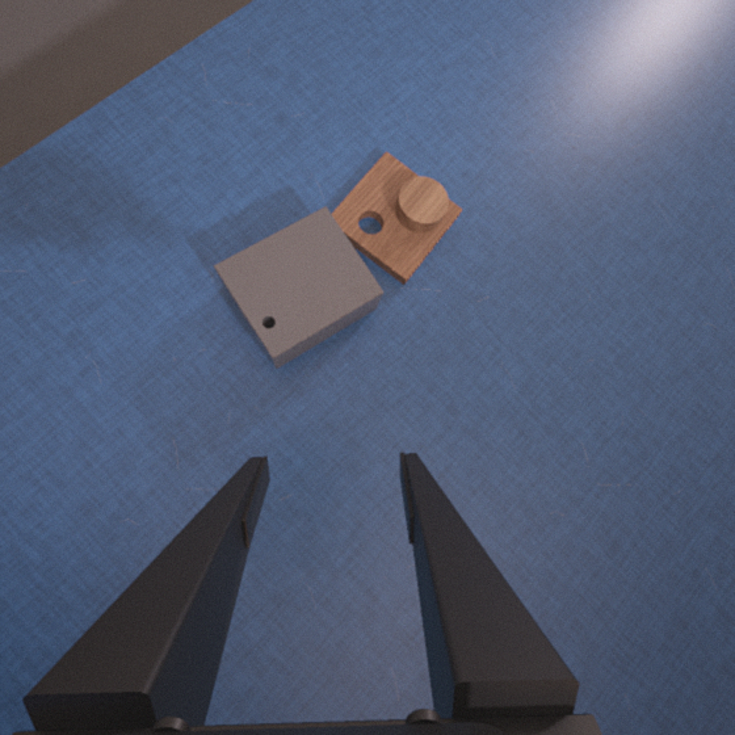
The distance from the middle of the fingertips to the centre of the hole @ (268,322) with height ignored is 88 mm.
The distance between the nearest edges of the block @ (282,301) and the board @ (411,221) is 4 mm.
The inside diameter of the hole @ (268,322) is 8 mm.
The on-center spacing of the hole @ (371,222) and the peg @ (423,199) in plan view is 37 mm.
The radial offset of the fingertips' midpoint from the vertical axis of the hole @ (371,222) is 168 mm.
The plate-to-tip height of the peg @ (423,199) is 14 mm.
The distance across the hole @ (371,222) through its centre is 18 mm.
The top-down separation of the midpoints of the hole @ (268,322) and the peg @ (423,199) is 139 mm.
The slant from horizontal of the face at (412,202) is 0 degrees.
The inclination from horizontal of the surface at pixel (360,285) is 0 degrees.
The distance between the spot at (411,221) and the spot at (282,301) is 108 mm.
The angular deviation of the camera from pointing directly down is 13 degrees.
